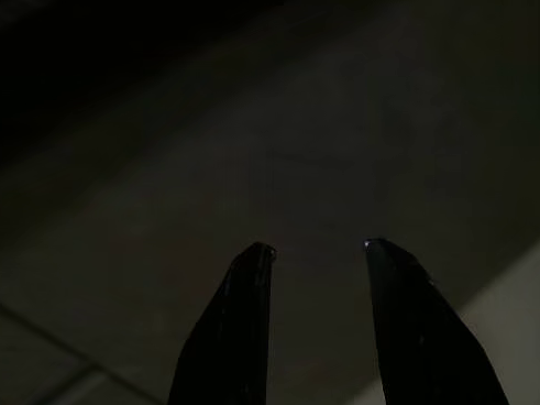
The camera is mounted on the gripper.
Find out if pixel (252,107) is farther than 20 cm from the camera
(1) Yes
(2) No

(1)

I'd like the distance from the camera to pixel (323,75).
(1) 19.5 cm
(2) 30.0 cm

(2)

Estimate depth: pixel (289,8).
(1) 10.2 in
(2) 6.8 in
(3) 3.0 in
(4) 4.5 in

(1)

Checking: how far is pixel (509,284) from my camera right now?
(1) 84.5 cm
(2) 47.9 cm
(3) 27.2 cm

(1)

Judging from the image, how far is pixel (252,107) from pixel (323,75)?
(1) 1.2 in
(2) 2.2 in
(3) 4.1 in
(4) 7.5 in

(2)

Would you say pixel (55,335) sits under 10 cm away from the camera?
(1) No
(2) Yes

(1)

